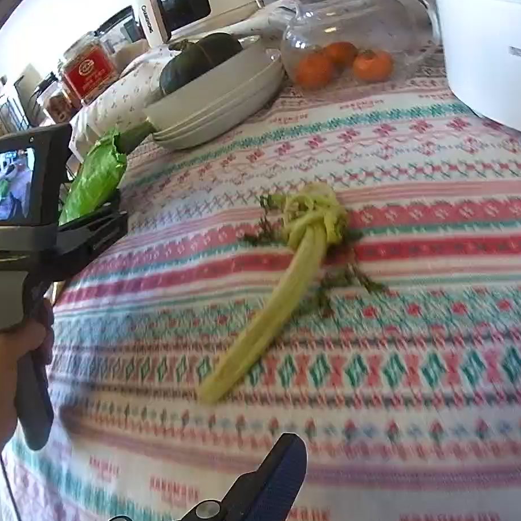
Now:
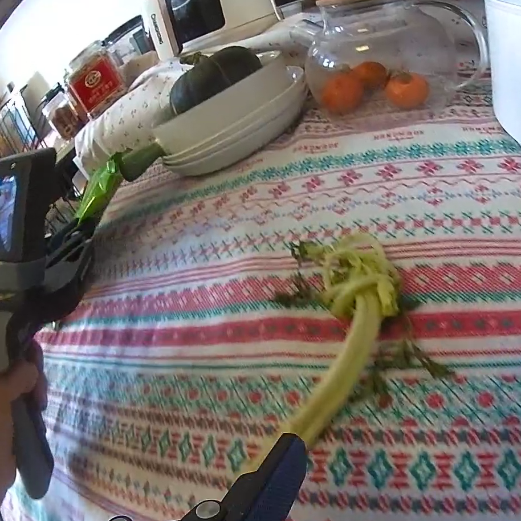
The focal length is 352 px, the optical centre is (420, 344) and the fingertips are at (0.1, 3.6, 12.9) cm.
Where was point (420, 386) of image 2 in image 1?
[358, 301]
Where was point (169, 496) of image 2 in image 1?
[145, 414]
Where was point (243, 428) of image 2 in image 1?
[211, 346]
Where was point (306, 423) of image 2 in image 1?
[257, 334]
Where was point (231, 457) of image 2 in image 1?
[199, 371]
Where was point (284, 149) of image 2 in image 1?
[261, 122]
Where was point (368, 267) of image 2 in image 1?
[320, 207]
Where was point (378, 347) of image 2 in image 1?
[324, 271]
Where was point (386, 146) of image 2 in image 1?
[349, 114]
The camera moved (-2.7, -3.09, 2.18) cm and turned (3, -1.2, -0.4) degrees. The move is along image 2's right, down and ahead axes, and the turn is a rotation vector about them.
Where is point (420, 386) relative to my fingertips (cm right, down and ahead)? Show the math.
Same point in image 1: (358, 301)
Lens distortion: small
With the camera's turn undone = (358, 301) rotated by (-3, 1.2, 0.4) degrees = (366, 319)
Disparity in y = 319 − 386 = -67 px
Pixels from centre = 319 − 344 = -25 px
Depth = (focal length × move down − pixels from centre × move ahead) / disparity = (352 × (-3.09) − (-25) × 2.18) / (-67) = (-1087.68 − (-54.5)) / (-67) = -1033.18 / (-67) = 15.4 cm
Right of the camera = (x − centre x) × depth / focal length = (420 − 420) × 15.4 / 352 = 0.0 cm
Down from the camera = (y − centre y) × depth / focal length = (386 − 344) × 15.4 / 352 = 1.8 cm
Offset = (right, down, depth) − fingertips = (0.0, 1.8, 15.4) − (0.1, 3.6, 12.9) = (-0.1, -1.8, 2.5) cm
Is that point where the fingertips would close? no
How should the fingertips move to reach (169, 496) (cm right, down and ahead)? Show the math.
Same point in image 1: (145, 414)
Lens distortion: too large to triangulate
Depth by eye ≈ 13.4 cm
Right of the camera ≈ -12.9 cm
Down from the camera ≈ 7.8 cm
Offset = (right, down, depth) − fingertips = (-12.9, 7.8, 13.4) − (0.1, 3.6, 12.9) = (-13.0, 4.2, 0.5) cm
Is that point where the fingertips would close? no
